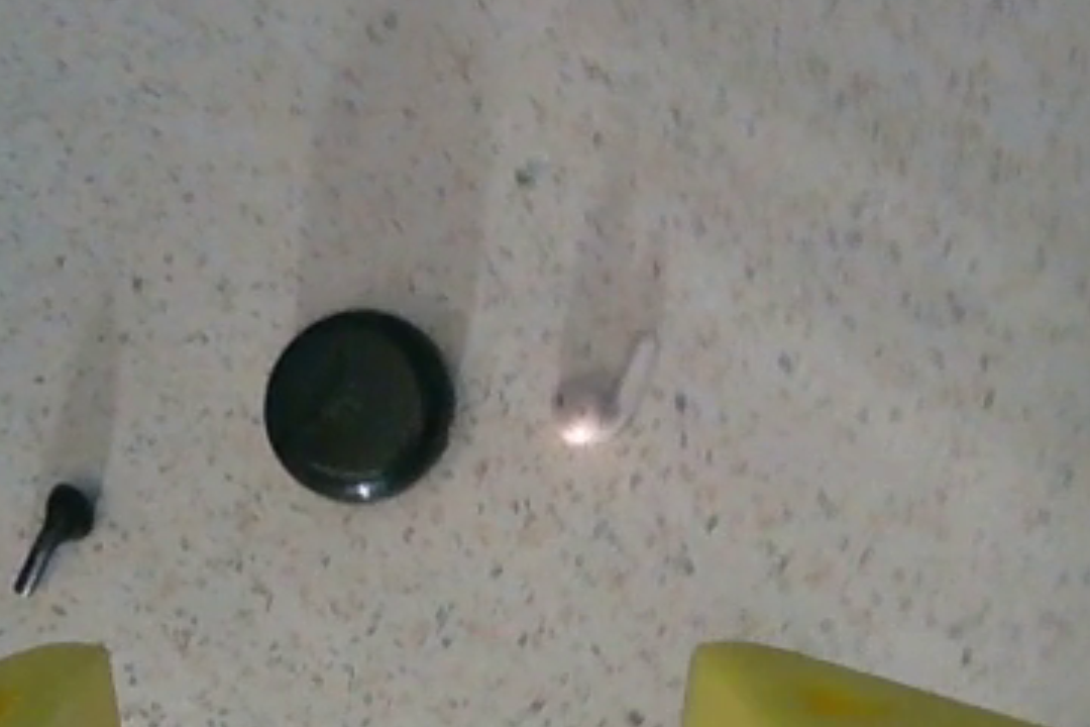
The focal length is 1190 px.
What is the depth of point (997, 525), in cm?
26.3
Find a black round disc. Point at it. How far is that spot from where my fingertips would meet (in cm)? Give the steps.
Where the fingertips would meet: at (397, 701), depth: about 9.3 cm
Black round disc: at (358, 413), depth: about 29.2 cm
Ahead = object depth - fingertip depth = 29.2 - 9.3 = 19.9 cm
Right of the fingertips: about -0.7 cm
Down from the fingertips: about 0.3 cm
Straight-line distance = sqrt(ahead^2 + right^2 + down^2) = sqrt(19.9^2 + (-0.7)^2 + 0.3^2) = 19.9 cm
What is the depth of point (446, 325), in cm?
31.3
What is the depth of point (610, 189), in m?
0.310
